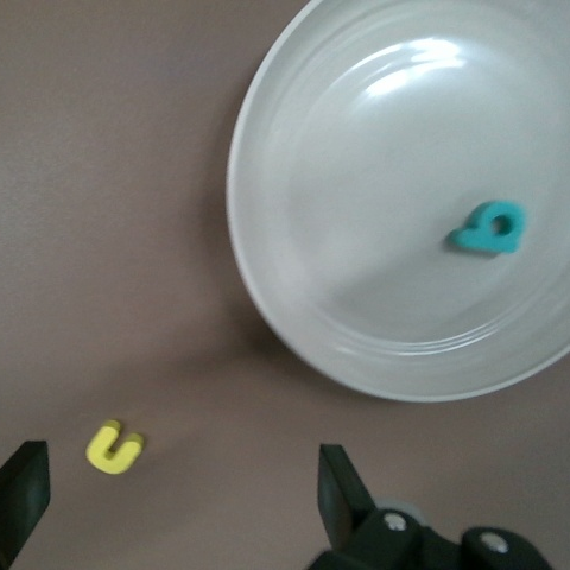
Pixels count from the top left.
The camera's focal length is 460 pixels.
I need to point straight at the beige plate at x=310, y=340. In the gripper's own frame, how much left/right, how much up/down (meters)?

0.055 m right, 0.029 m up

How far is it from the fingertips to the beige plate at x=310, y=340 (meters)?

0.082 m

